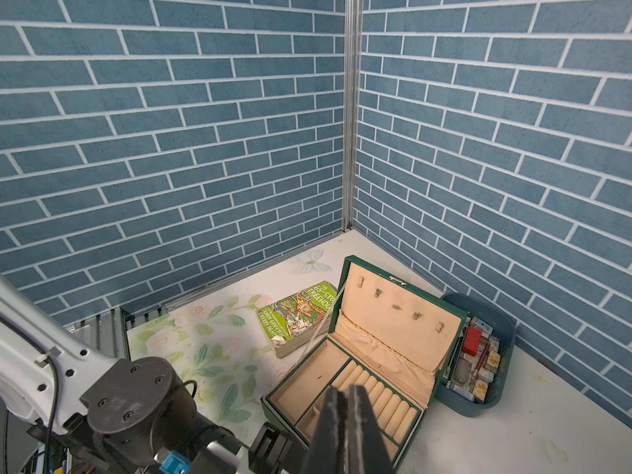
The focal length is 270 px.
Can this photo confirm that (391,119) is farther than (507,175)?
Yes

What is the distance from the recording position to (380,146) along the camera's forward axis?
79.3 cm

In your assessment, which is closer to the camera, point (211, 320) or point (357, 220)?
point (211, 320)

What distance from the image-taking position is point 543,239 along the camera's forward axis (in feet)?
1.598

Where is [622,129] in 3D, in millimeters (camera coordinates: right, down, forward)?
(454, -149, 357)

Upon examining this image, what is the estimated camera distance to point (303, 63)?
28.03 inches

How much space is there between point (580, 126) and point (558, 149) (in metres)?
0.041

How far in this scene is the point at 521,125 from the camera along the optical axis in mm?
465

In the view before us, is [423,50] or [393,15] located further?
[393,15]

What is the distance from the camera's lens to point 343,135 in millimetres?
879

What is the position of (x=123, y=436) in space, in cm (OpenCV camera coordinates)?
(-15.3, 14.9, 22.3)

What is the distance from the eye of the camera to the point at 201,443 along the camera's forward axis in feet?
0.820

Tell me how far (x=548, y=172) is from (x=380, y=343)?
426 millimetres

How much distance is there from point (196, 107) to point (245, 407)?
0.591 meters

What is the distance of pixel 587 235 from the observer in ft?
1.395

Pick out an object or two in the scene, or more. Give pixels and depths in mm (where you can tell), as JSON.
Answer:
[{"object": "lid", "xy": [400, 324], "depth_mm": 481}, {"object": "ring rolls", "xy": [379, 404]}]

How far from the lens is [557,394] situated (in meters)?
0.489

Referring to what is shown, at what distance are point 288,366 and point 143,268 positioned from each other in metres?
0.440
